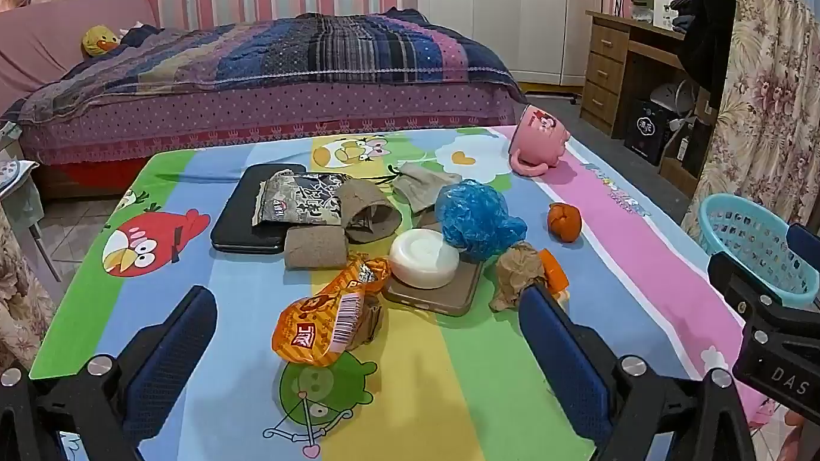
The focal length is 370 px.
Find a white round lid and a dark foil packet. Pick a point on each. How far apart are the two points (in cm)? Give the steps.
White round lid: pixel (424, 258), depth ~ 29.5 cm
Dark foil packet: pixel (297, 198), depth ~ 36.8 cm
Gap in the image plane ~ 12.5 cm
Depth gap = 36.8 - 29.5 = 7.3 cm
Distance = sqrt(gap in the image plane**2 + depth gap**2) = sqrt(12.5**2 + 7.3**2) = 14.5 cm
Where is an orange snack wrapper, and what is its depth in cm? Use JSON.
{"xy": [328, 318], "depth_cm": 21.6}
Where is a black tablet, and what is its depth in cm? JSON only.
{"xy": [247, 218], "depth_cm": 36.4}
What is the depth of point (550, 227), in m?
0.345
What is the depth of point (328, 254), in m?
0.313
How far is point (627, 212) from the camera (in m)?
0.369
